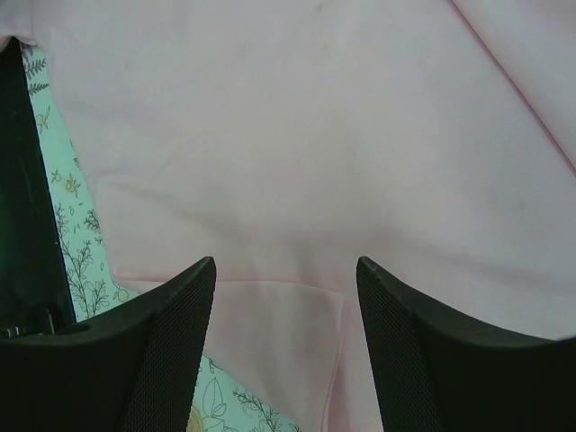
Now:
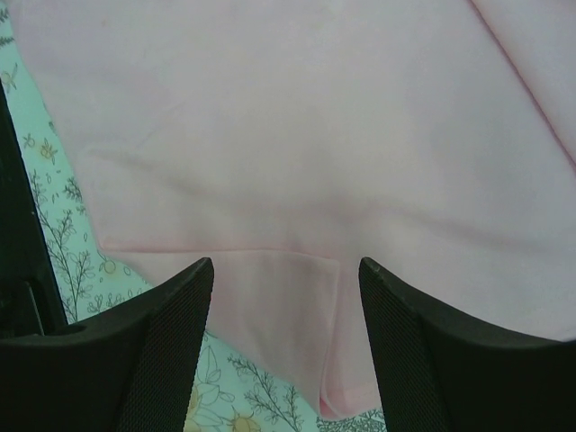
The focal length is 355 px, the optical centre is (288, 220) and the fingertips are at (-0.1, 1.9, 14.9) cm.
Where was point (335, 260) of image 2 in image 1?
[341, 292]
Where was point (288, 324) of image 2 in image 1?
[293, 358]
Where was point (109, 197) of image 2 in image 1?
[124, 228]
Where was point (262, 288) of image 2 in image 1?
[268, 320]
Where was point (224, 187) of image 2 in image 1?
[234, 218]
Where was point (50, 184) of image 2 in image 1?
[73, 216]
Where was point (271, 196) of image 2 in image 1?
[279, 227]
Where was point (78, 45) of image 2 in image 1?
[102, 87]
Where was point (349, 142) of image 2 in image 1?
[357, 173]
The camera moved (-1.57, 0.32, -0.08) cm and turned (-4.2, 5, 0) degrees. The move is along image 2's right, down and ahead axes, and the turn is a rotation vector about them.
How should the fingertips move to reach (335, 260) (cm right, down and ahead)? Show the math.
Match in image 1: (341, 292)
Lens distortion: small
Corrected for the turn = (341, 292) rotated by (4.2, -5, 0) degrees = (309, 265)
Parallax in x = 309 − 335 = -26 px
Pixels from centre = 309 − 288 = 21 px
Depth = (focal length × move right − pixels from centre × move ahead) ÷ parallax = (355 × (-1.57) − 21 × (-0.08)) ÷ (-26) = (-557.35 − (-1.68)) ÷ (-26) = -555.67 ÷ (-26) = 21.4 cm
Right of the camera = (x − centre x) × depth ÷ focal length = (335 − 288) × 21.4 ÷ 355 = 2.8 cm
Down from the camera = (y − centre y) × depth ÷ focal length = (260 − 220) × 21.4 ÷ 355 = 2.4 cm
Offset = (right, down, depth) − fingertips = (2.8, 2.4, 21.4) − (-0.1, 1.9, 14.9) = (2.9, 0.5, 6.5) cm
Between the fingers? no
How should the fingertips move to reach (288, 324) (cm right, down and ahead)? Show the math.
Match in image 1: (293, 358)
Lens distortion: small
Corrected for the turn = (293, 358) rotated by (4.2, -5, 0) degrees = (262, 329)
Parallax in x = 262 − 288 = -26 px
Pixels from centre = 262 − 288 = -26 px
Depth = (focal length × move right − pixels from centre × move ahead) ÷ parallax = (355 × (-1.57) − (-26) × (-0.08)) ÷ (-26) = (-557.35 − 2.08) ÷ (-26) = -559.43 ÷ (-26) = 21.5 cm
Right of the camera = (x − centre x) × depth ÷ focal length = (288 − 288) × 21.5 ÷ 355 = 0.0 cm
Down from the camera = (y − centre y) × depth ÷ focal length = (324 − 220) × 21.5 ÷ 355 = 6.3 cm
Offset = (right, down, depth) − fingertips = (0.0, 6.3, 21.5) − (-0.1, 1.9, 14.9) = (0.1, 4.4, 6.6) cm
Between the fingers? no
